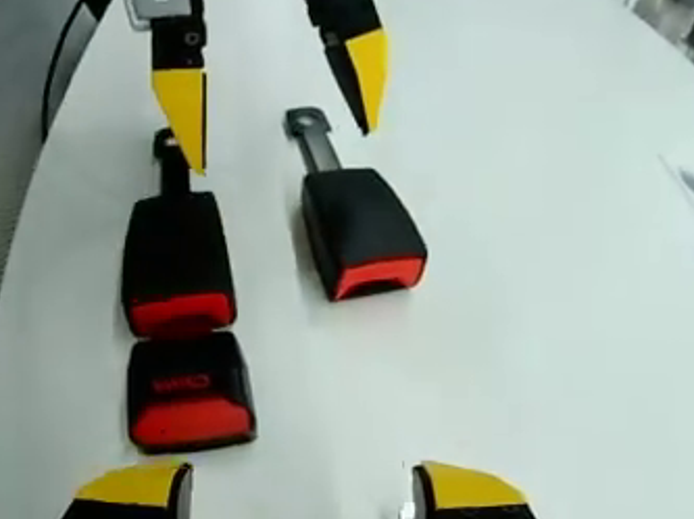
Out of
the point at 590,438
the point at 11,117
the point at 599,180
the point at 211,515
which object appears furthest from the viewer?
the point at 599,180

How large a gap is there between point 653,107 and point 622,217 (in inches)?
12.22

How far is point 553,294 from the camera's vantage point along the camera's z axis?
253 mm

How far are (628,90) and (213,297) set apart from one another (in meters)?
0.59

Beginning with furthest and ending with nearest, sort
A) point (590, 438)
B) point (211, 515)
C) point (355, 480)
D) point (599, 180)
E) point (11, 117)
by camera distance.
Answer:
1. point (599, 180)
2. point (11, 117)
3. point (590, 438)
4. point (355, 480)
5. point (211, 515)

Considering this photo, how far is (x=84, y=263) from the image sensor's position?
0.21 m

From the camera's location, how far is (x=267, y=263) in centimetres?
23.1

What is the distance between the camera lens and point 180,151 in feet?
0.86

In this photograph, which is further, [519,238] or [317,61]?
[317,61]

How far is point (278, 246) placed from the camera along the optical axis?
0.24 meters

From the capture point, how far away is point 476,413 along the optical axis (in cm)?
20.1

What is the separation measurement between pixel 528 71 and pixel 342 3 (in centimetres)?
35.2

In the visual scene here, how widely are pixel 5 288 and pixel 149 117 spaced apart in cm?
16.1

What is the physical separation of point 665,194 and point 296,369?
1.282 feet

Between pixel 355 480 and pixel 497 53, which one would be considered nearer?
pixel 355 480

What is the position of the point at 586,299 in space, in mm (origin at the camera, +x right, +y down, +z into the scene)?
(156, 25, 256)

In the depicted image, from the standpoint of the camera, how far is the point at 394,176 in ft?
0.94

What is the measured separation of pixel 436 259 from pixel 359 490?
0.441 ft

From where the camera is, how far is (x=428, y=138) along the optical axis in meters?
0.32

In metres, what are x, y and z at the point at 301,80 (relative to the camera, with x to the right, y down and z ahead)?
(-0.034, -0.146, 0.338)

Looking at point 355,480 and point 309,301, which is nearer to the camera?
point 355,480

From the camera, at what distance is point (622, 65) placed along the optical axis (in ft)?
1.77

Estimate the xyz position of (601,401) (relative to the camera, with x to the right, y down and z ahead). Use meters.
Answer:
(0.148, 0.080, 0.216)
